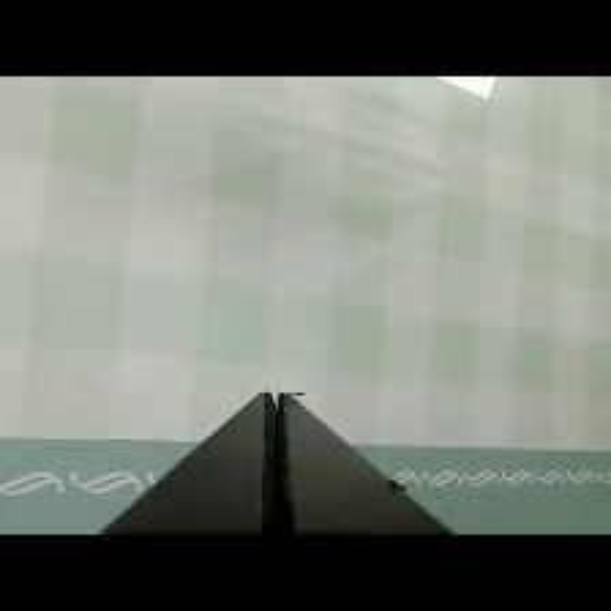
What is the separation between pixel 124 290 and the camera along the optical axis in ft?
0.98

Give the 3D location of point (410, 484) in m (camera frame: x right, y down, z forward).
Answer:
(0.074, 0.099, 0.384)

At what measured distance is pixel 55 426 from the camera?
281 millimetres

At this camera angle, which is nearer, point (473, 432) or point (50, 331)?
point (50, 331)

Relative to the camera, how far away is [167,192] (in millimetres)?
313

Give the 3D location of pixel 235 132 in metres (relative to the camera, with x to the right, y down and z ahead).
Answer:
(-0.025, -0.094, 0.333)

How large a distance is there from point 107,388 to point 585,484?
0.35m

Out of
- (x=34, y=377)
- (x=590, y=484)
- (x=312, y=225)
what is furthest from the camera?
(x=590, y=484)

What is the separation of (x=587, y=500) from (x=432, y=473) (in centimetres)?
15.5

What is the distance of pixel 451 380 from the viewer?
405 millimetres

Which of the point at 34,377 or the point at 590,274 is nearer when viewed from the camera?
the point at 34,377

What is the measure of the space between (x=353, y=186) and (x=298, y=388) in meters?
0.12

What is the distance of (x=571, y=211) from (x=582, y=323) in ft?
0.27

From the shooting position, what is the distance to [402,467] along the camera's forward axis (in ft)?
1.25

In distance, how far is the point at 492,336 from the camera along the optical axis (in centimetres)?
42.6

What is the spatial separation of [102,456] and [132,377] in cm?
3.7

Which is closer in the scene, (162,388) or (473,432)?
(162,388)

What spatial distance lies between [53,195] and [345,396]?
183 millimetres

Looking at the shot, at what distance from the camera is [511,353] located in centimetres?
43.5

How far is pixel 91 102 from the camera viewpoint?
0.29 metres

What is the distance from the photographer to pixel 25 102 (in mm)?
280

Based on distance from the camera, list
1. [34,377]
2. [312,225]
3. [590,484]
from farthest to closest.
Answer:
[590,484] → [312,225] → [34,377]

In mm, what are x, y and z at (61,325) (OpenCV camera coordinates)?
(-97, 4, 285)
